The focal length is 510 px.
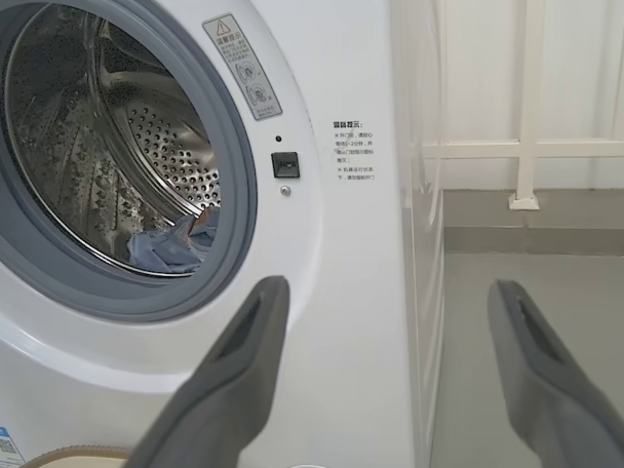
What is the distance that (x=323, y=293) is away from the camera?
439mm

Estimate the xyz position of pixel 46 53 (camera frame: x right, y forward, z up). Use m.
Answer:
(-0.332, 0.659, 0.227)

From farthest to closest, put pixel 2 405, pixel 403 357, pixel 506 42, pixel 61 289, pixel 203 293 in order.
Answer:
pixel 506 42, pixel 2 405, pixel 61 289, pixel 203 293, pixel 403 357

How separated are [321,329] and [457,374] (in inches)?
17.18

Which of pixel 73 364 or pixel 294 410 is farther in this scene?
pixel 73 364

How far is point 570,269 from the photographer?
1.00m

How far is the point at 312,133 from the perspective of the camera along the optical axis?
388 millimetres

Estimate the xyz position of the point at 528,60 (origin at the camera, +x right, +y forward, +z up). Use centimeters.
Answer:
(43.6, 95.9, 35.1)

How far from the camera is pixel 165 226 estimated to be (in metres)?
0.73

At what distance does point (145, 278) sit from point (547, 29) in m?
0.90

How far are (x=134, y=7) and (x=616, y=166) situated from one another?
111.8 cm

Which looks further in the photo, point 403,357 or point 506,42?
point 506,42

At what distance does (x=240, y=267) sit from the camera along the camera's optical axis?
1.575 feet

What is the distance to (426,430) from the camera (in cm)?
58.4

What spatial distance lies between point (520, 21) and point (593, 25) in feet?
0.48

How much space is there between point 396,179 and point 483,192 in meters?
0.92

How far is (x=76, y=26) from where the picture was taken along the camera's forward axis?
0.71m

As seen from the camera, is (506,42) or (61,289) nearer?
(61,289)

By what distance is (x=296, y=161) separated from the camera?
409 millimetres

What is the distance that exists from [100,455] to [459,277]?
0.71 metres

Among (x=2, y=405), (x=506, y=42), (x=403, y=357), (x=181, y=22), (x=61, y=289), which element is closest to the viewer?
(x=181, y=22)

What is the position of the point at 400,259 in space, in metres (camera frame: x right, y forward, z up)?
(0.072, 0.404, -0.020)

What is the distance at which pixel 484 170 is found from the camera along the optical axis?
1.18 metres
